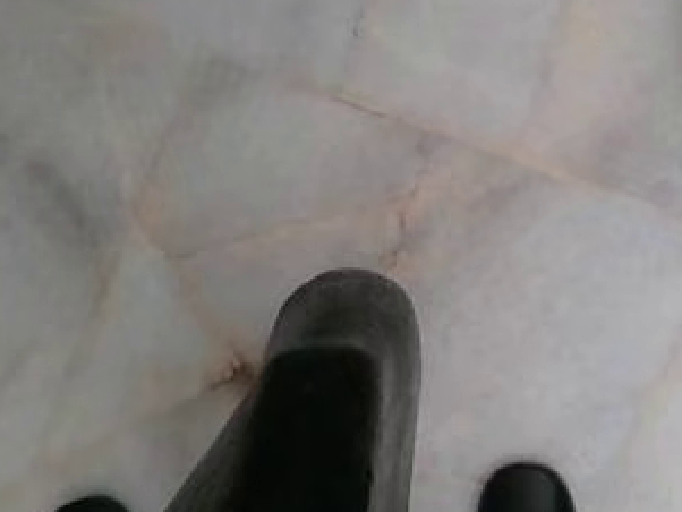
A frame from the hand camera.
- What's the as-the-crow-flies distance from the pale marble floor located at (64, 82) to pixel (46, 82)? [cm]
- 1.4 cm.
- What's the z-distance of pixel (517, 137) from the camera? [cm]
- 67.3 cm.
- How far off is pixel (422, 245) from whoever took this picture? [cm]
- 67.3 cm.
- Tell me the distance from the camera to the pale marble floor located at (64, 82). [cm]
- 73.7 cm.
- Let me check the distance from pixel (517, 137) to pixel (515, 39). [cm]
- 7.5 cm.
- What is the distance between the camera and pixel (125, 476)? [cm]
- 68.5 cm.
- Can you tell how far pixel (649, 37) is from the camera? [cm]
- 66.8 cm.
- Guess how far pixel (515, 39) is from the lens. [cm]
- 68.4 cm.
